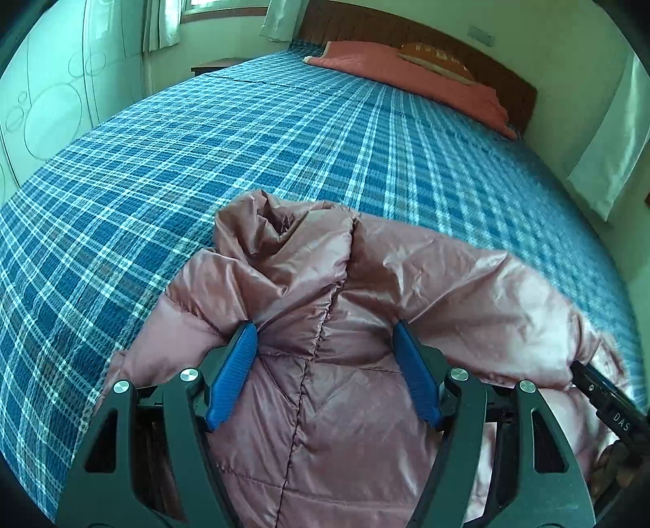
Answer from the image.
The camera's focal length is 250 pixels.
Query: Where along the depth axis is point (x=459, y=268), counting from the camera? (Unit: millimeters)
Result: 128
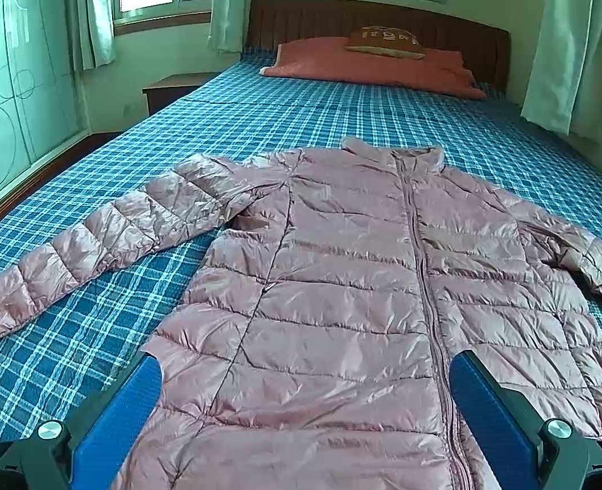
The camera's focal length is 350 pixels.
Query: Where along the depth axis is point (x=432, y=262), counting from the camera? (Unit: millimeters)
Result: 418
